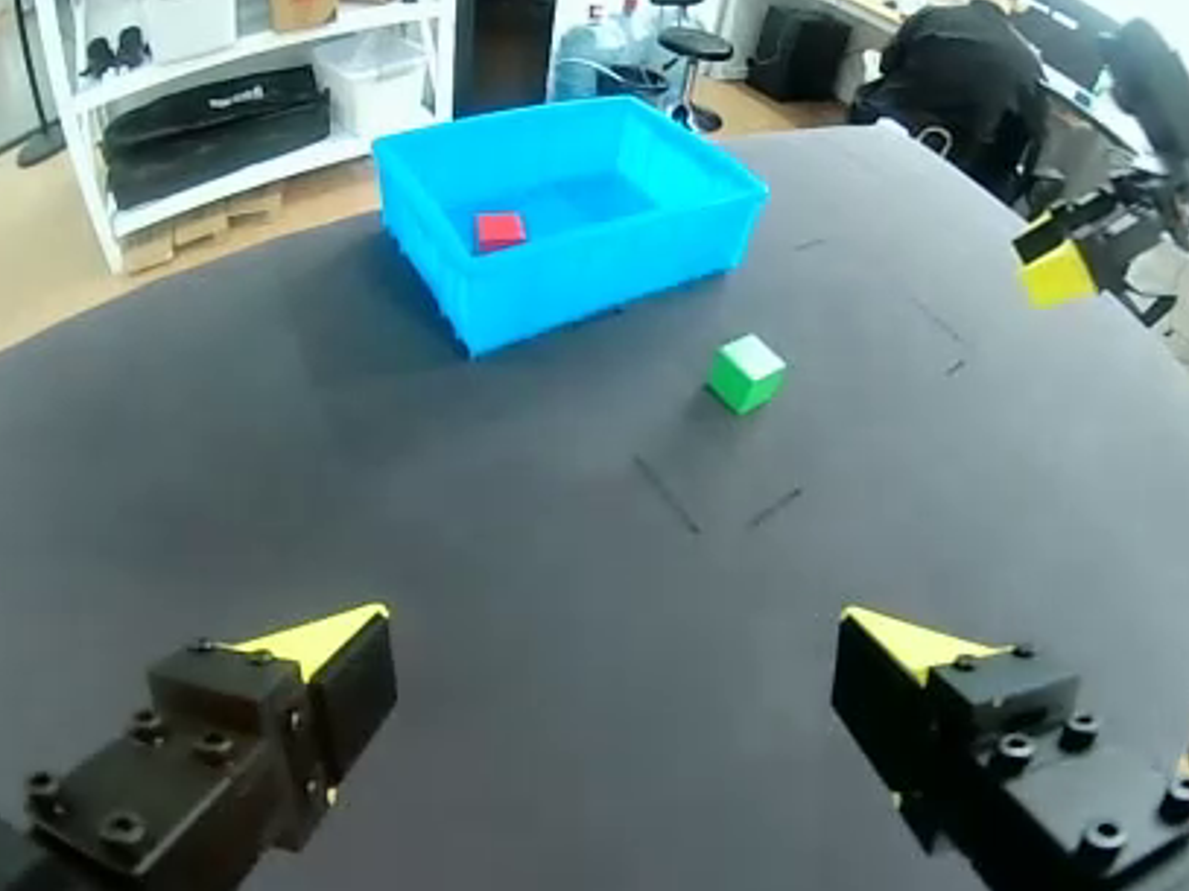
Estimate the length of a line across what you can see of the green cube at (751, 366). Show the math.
True size ≈ 4.2 cm
Opposite edges: (718, 400), (770, 348)
Size in pixels = √((770 − 718)² + (400 − 348)²) = 74 px
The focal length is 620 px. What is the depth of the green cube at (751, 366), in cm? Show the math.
Distance = focal length × true size / size in pixels = 620 × 4.2 / 74 = 35.2 cm
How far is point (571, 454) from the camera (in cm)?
31.7
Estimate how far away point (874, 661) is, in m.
0.092
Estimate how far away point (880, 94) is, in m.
1.637
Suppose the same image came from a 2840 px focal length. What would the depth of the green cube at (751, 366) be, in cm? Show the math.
Distance = focal length × true size / size in pixels = 2840 × 4.2 / 74 = 161.2 cm
